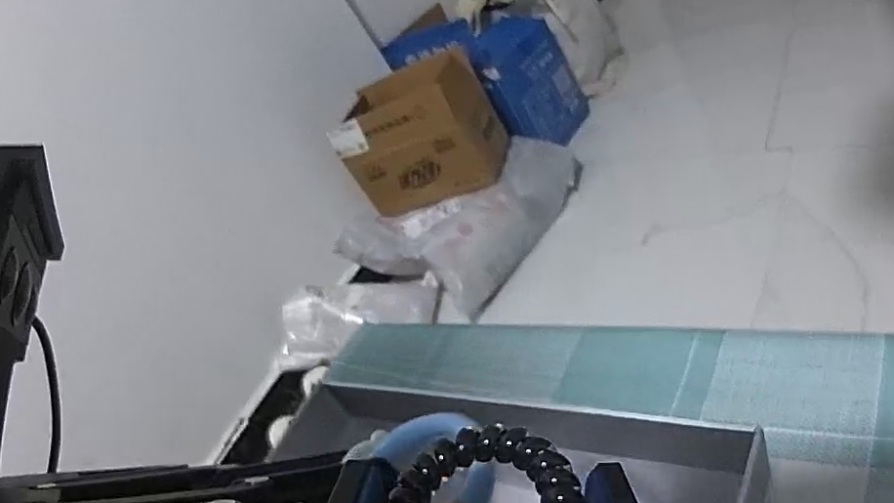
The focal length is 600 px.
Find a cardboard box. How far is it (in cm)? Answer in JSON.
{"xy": [419, 139], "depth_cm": 102.5}
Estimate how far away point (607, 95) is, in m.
1.41
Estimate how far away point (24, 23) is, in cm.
65.0
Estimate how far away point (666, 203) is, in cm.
101.2
